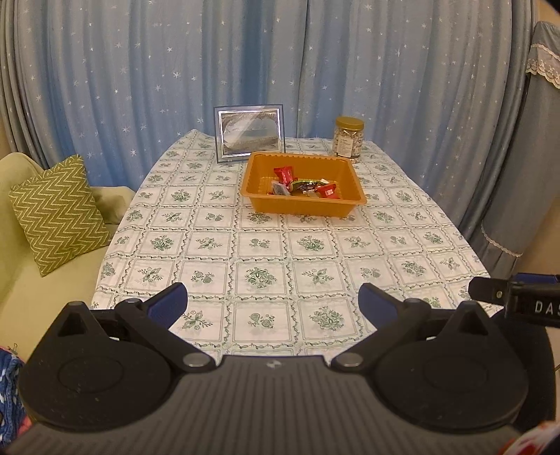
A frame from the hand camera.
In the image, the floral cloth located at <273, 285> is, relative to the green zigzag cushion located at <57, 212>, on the right.
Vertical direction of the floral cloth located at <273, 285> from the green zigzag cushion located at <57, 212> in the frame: down
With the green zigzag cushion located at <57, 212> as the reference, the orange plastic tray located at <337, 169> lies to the right in the picture.
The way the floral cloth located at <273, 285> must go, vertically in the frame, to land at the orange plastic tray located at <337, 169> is up.
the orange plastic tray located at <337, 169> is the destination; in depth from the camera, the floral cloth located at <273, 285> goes farther
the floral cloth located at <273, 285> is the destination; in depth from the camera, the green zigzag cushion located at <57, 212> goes closer
